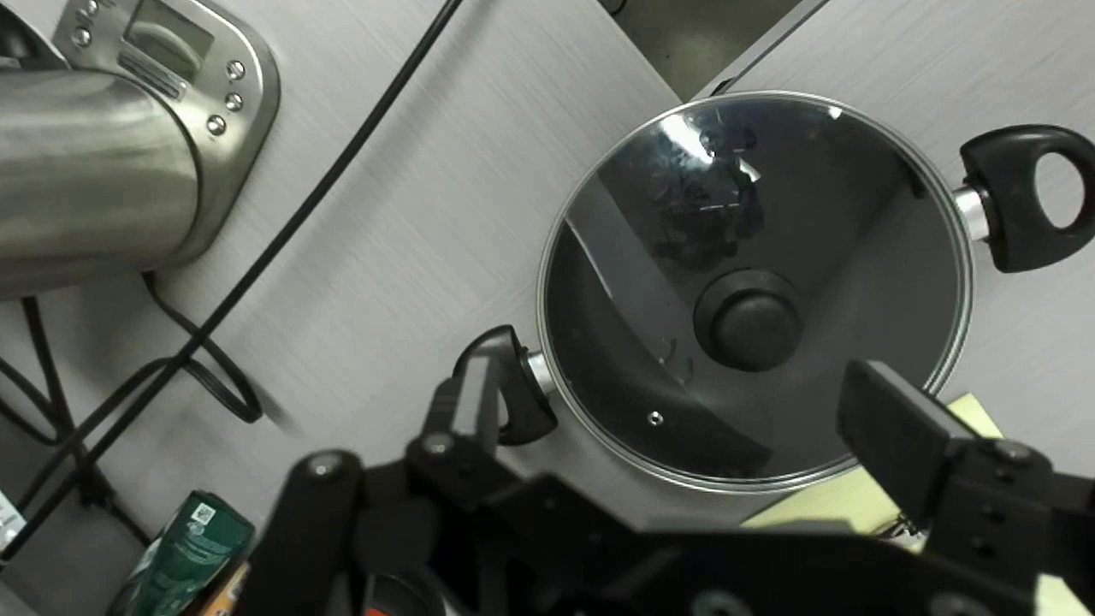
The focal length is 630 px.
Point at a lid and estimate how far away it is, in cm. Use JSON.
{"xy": [758, 255], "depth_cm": 41.1}
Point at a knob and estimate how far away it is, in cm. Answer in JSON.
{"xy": [747, 322], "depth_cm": 34.5}
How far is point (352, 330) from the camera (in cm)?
55.1
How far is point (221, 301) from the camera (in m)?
0.56
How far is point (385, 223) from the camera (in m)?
0.52
